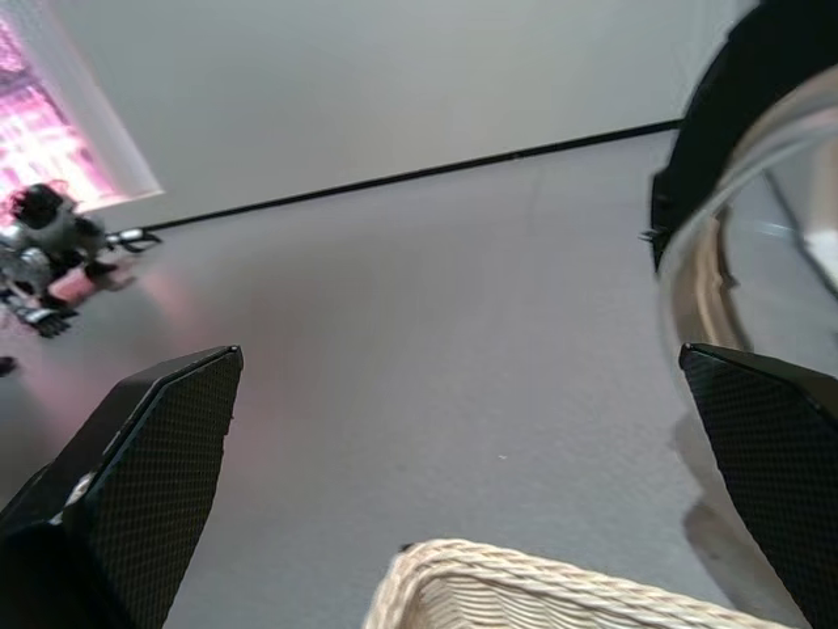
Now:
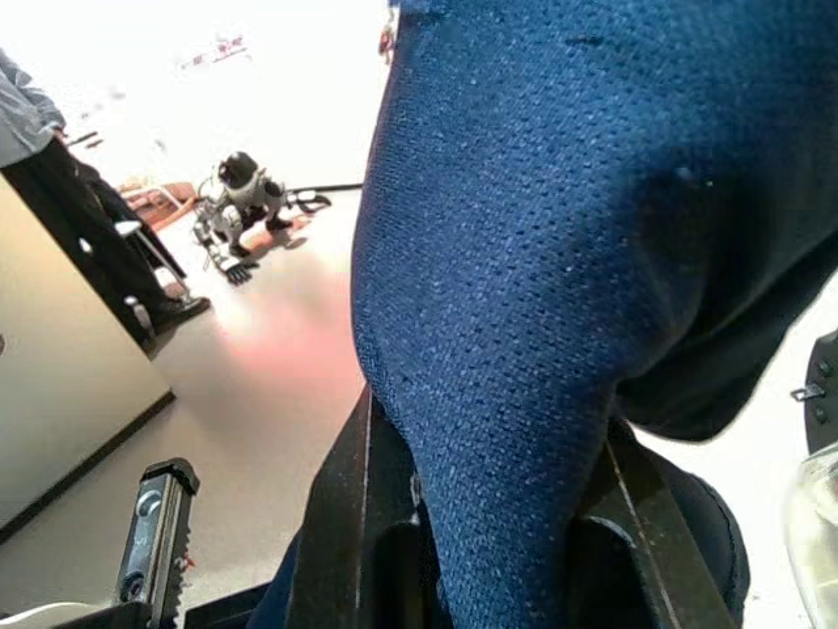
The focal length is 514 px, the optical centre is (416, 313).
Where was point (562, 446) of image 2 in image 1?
moved
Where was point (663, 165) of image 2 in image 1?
moved
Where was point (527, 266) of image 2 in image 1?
moved
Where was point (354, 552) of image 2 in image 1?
moved
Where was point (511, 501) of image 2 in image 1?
out of view
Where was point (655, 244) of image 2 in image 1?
moved
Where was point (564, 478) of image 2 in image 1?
moved
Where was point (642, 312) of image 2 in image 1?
moved
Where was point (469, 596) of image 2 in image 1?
out of view
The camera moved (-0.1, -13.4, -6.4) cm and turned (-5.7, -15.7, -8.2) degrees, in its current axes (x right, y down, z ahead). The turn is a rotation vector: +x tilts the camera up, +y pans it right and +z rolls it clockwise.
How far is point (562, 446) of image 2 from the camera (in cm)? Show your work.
Match in image 1: it moved, so can't triangulate
Depth by eye ≈ 6.2 cm
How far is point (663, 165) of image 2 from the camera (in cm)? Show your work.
Match in image 1: it moved, so can't triangulate
Depth by eye ≈ 5.4 cm
